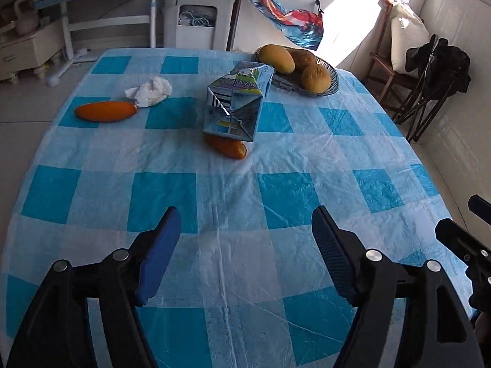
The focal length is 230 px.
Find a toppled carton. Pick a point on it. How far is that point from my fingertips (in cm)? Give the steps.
Where the fingertips would meet: pixel (244, 210), depth ≈ 13.1 cm
Toppled carton: pixel (237, 96), depth ≈ 17.0 cm
Forward = object depth − fingertip depth = 17.0 − 13.1 = 3.9 cm
Right of the fingertips ≈ -0.6 cm
Down from the fingertips ≈ -7.7 cm
Distance = √(forward² + right² + down²) = √(3.9² + (-0.6)² + (-7.7)²) = 8.7 cm
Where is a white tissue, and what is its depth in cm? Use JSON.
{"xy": [157, 89], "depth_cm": 24.3}
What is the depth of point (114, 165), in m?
0.18
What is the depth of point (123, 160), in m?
0.19
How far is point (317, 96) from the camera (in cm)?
32.2
